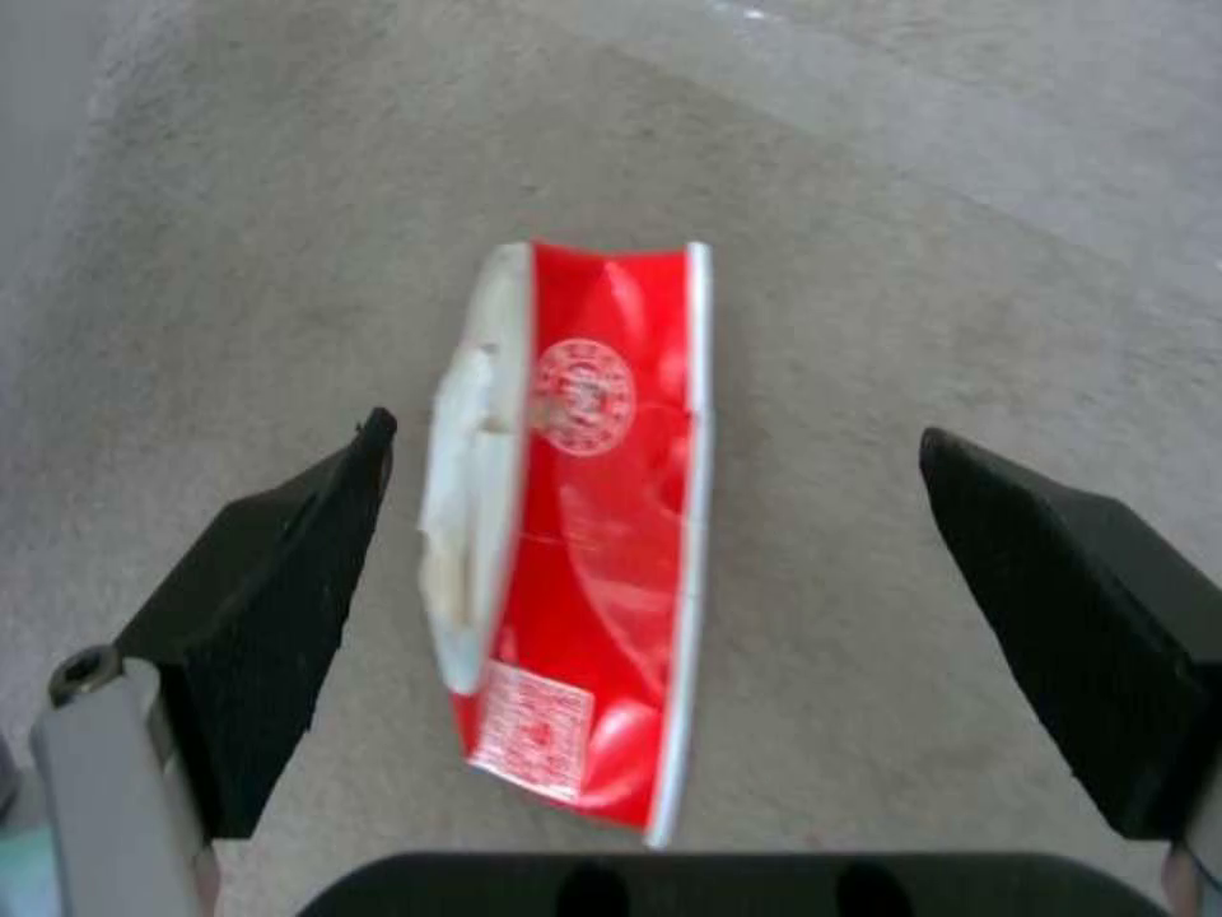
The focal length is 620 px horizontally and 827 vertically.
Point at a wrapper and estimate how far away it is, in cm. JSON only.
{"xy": [587, 535], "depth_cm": 21.5}
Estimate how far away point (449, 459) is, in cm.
21.0
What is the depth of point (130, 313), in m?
0.28
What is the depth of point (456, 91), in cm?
30.2
